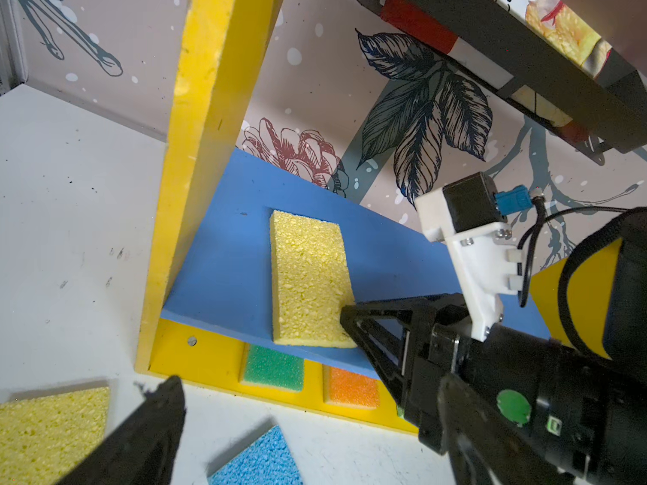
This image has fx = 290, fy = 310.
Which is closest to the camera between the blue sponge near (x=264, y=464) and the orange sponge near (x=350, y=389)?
The blue sponge.
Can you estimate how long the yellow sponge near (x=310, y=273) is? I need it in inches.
5 inches.
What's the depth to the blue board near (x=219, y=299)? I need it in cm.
23 centimetres.
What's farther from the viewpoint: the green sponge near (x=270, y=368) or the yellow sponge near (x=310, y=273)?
The green sponge.
